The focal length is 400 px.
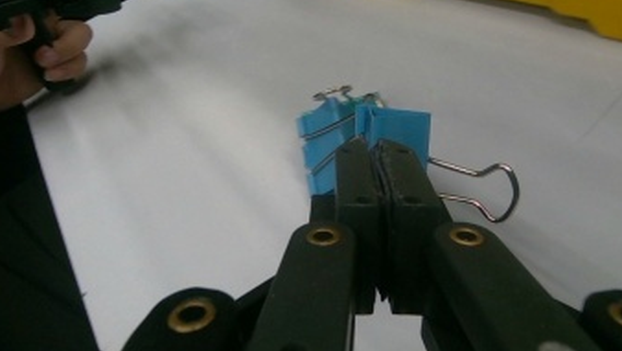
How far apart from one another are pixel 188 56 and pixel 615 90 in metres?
0.30

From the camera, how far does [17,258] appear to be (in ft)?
1.02

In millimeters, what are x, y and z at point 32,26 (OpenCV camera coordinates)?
(-202, -109, 302)

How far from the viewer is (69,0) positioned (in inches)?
9.97

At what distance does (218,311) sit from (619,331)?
0.186 feet

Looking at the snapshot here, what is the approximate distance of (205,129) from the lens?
26.4 cm

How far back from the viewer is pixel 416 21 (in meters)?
0.27

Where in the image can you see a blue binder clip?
(392, 131)

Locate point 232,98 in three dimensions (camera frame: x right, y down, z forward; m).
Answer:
(-0.053, -0.053, 0.278)

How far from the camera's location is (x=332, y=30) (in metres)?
0.30

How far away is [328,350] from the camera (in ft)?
0.17

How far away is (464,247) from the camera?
6.9 centimetres

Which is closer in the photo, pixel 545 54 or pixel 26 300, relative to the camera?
pixel 545 54

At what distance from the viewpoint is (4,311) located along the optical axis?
0.913 ft

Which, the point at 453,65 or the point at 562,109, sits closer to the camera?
the point at 562,109

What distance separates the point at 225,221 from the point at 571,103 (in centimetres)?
17.8

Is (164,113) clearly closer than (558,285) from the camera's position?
No

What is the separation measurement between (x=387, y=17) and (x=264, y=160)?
148mm
